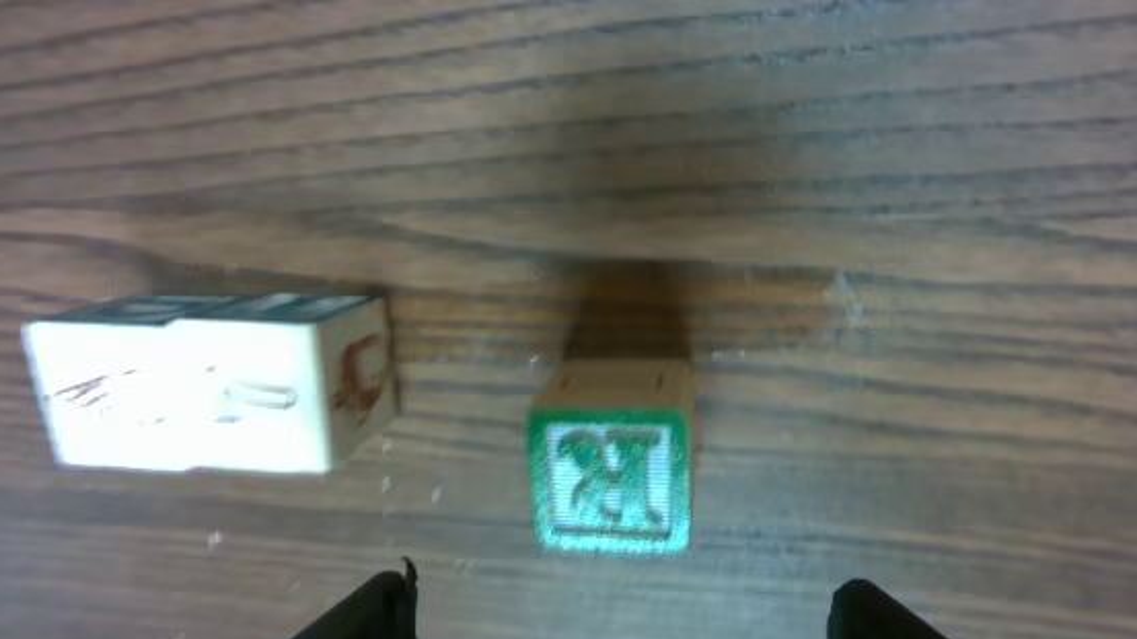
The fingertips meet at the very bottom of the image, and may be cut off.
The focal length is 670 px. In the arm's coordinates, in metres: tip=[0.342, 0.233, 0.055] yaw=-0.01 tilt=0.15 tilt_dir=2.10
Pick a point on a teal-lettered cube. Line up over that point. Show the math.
Teal-lettered cube: pixel (611, 411)
Spot straight below the gripper: (651, 509)
Error right in the picture ≈ -0.007 m
Error up in the picture ≈ 0.018 m
Picture right, in the arm's axes = (cos(yaw), sin(yaw)) = (cos(-0.01), sin(-0.01)) = (1.000, -0.010)
Picture up, in the arm's axes = (-sin(yaw), cos(yaw)) = (0.010, 1.000)
Move = error right × picture right + error up × picture up = -0.007 × (1.000, -0.010) + 0.018 × (0.010, 1.000) = (-0.007, 0.018) m
New position = tip + move = (0.342, 0.233) + (-0.007, 0.018) = (0.335, 0.251) m
Distance to move = √((-0.007)² + 0.018²) = 0.019 m
Lined up before moving (within 0.02 m)? 0.019 < 0.02, so yes
